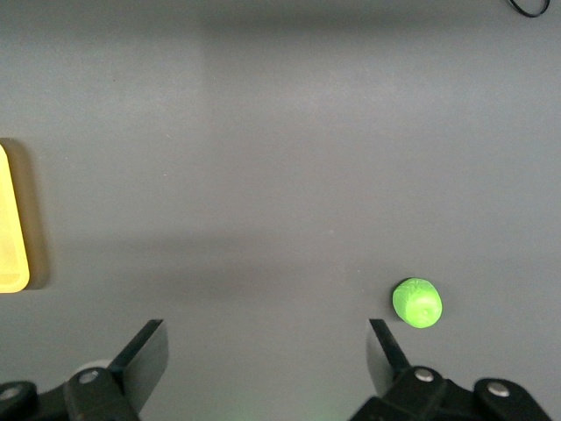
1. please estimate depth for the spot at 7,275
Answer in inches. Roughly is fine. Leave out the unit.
23
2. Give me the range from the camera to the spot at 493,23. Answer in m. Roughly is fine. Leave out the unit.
0.51
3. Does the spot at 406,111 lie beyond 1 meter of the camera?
No
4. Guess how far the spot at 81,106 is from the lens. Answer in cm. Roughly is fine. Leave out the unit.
54
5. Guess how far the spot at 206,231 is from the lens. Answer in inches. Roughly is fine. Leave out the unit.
23
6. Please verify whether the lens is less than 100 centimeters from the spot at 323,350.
Yes
